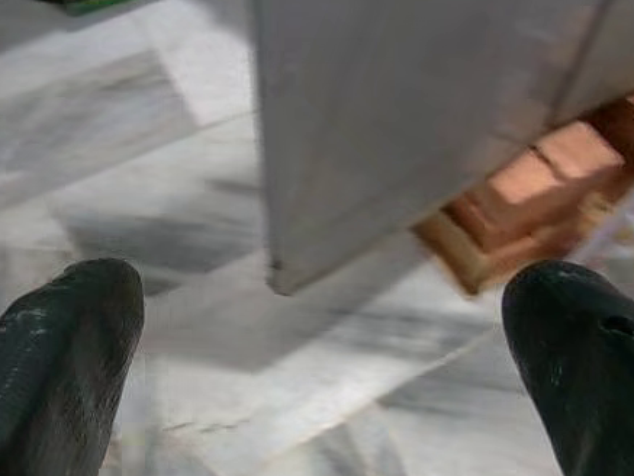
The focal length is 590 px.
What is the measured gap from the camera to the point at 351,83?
47.6cm

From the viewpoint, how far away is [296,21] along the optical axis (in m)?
0.401

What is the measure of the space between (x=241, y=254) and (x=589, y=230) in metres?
0.543

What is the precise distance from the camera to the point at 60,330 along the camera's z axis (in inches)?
2.68

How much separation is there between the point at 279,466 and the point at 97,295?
2.409 feet

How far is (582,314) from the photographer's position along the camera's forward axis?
79mm

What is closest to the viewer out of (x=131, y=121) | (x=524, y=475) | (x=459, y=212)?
(x=524, y=475)

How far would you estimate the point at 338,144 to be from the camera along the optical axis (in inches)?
20.37

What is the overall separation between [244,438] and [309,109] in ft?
1.607

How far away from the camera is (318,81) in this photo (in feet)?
1.482

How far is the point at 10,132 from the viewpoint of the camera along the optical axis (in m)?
1.107

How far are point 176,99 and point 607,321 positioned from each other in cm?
116.1

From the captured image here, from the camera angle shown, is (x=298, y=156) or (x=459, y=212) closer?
(x=298, y=156)

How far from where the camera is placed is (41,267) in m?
0.922

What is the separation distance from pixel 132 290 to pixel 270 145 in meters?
0.389

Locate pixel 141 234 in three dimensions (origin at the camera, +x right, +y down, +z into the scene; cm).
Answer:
(-28.9, -0.6, 95.9)

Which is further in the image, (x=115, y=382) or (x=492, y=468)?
(x=492, y=468)

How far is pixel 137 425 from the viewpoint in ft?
2.575

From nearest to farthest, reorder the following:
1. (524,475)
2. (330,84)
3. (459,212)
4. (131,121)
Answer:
1. (330,84)
2. (524,475)
3. (459,212)
4. (131,121)

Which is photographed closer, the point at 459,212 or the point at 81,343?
the point at 81,343

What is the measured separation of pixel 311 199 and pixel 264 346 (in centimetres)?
36.5

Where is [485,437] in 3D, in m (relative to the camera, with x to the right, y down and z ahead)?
(0.220, 0.262, 0.776)

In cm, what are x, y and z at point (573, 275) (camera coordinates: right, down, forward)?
(3.7, 0.5, 8.7)
